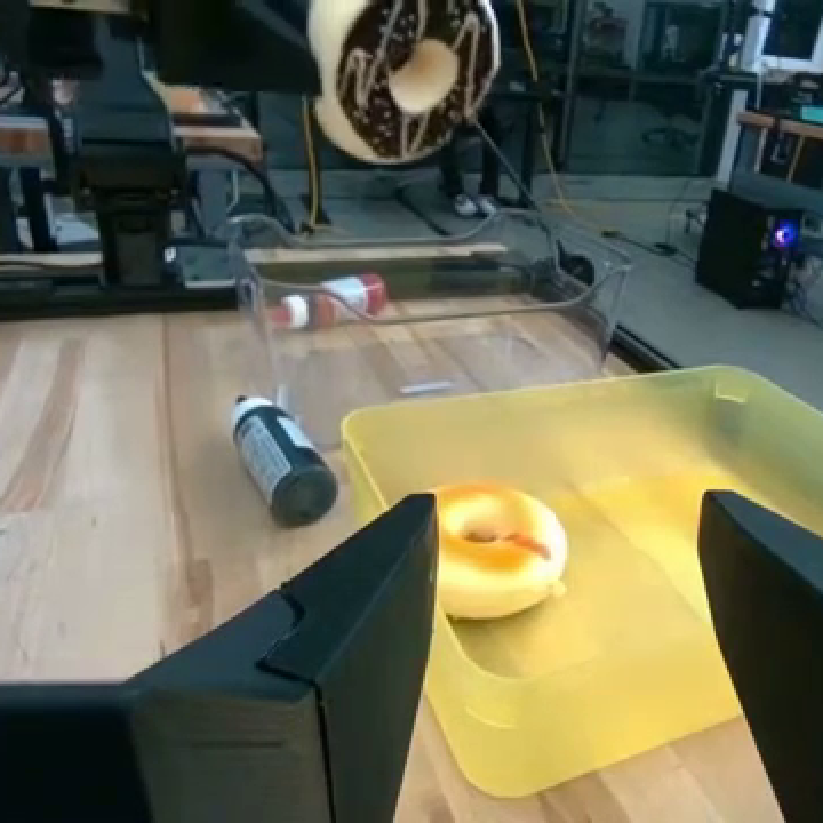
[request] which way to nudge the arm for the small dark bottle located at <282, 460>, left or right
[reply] left
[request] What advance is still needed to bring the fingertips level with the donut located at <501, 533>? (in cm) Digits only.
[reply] 21.7
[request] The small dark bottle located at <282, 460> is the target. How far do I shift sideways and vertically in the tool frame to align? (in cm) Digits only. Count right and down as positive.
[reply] -13.1, 10.4
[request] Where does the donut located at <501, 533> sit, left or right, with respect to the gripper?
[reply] left
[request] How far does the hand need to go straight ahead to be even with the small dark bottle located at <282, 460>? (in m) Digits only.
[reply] 0.251
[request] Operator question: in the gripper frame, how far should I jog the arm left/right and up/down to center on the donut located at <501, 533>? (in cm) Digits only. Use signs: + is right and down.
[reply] -1.8, 12.7
